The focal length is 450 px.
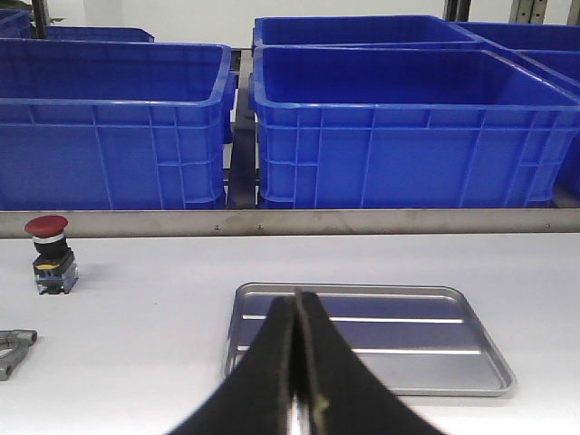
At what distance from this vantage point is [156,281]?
495 millimetres

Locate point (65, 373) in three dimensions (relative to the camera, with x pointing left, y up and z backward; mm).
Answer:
(181, -136, -368)

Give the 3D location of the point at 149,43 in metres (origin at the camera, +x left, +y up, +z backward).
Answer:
(0.235, 0.280, -0.771)

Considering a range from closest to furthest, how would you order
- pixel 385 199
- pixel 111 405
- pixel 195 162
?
pixel 111 405
pixel 195 162
pixel 385 199

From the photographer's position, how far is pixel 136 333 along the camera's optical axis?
41.6cm

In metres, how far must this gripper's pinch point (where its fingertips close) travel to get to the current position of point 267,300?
0.354

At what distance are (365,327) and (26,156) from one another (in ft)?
1.461

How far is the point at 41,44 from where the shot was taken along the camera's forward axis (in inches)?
29.91

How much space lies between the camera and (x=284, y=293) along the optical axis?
47.4 centimetres

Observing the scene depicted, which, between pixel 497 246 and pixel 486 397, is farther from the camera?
pixel 497 246

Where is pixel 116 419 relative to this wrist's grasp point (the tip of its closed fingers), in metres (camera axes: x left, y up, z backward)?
(0.128, -0.123, -0.212)

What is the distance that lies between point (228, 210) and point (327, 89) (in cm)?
35.9

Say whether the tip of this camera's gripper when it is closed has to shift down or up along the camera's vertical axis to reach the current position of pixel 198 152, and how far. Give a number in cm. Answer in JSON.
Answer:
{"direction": "up", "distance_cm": 10.0}

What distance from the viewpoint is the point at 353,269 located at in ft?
1.723

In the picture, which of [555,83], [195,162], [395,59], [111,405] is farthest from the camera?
[395,59]

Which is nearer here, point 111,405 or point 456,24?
point 111,405

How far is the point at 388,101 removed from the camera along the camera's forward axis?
2.765ft

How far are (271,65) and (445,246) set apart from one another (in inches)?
17.43

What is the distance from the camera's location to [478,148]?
22.49 inches

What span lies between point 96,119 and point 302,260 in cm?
29.3

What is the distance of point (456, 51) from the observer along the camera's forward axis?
80.4 centimetres

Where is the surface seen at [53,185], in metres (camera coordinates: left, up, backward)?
(0.296, 0.028, -0.570)

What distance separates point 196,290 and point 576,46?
1.076 m

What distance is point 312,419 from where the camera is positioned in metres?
0.072

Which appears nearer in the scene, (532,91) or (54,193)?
(54,193)

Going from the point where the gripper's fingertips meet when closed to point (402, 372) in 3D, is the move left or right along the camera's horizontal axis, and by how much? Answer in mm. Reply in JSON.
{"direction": "right", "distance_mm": 93}

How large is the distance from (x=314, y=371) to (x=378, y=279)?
443 millimetres
